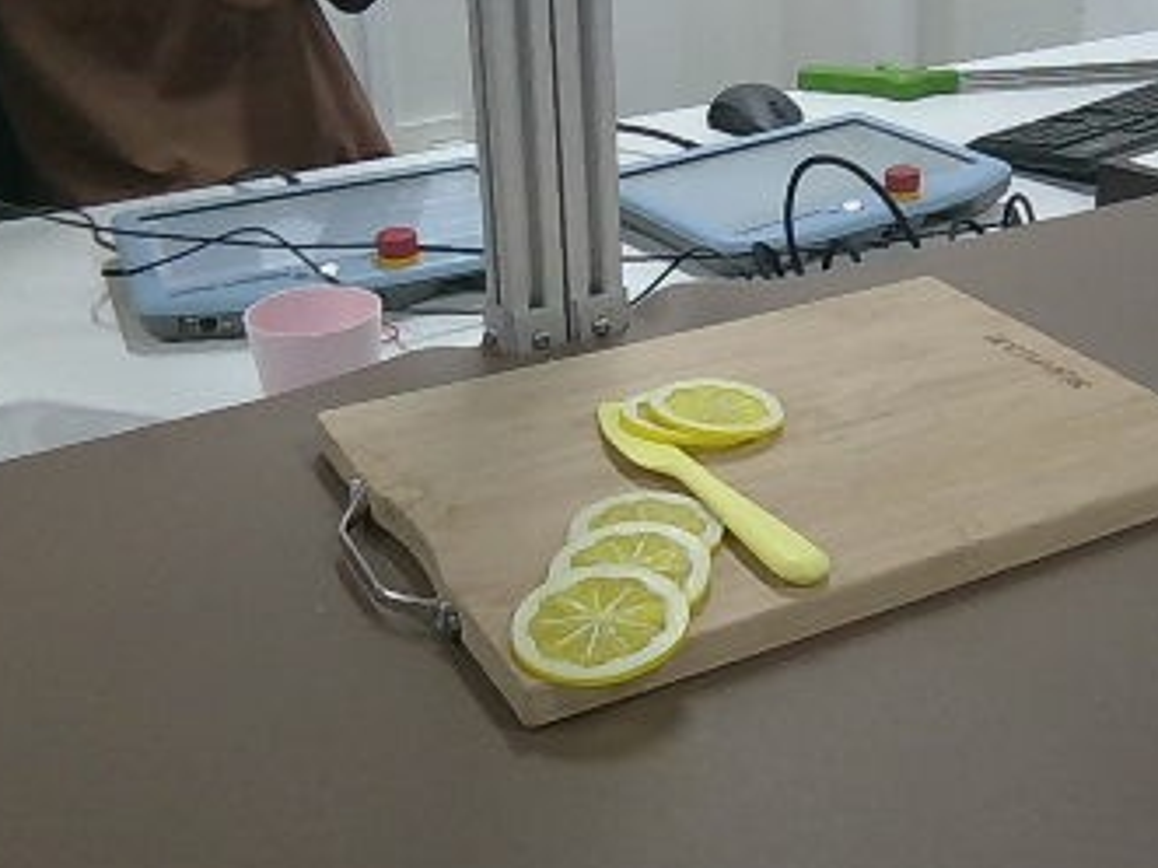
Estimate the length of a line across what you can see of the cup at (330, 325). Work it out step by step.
Physical span: about 7.5 cm
Edges: (254, 351), (380, 309)
Span in pixels = sqrt((380 - 254)^2 + (351 - 309)^2) = 133 px
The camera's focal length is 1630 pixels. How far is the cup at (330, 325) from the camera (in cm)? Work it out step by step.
Depth = focal length * physical span / span in pixels = 1630 * 7.5 / 133 = 91.9 cm
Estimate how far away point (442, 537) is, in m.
0.61
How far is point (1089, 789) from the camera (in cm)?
49.9
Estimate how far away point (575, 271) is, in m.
0.79
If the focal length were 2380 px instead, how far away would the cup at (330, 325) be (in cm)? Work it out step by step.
Depth = focal length * physical span / span in pixels = 2380 * 7.5 / 133 = 134.2 cm
